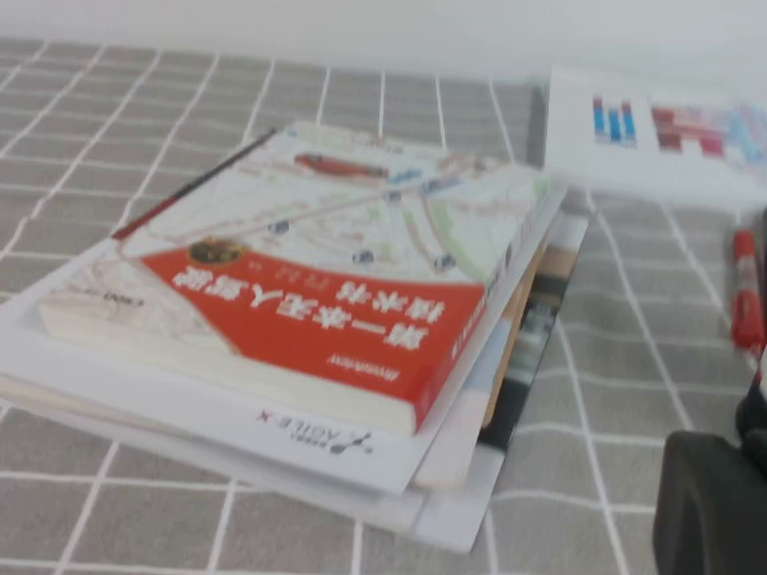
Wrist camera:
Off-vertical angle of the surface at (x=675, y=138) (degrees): 88
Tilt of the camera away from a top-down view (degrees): 58
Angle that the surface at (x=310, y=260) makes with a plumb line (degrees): 88
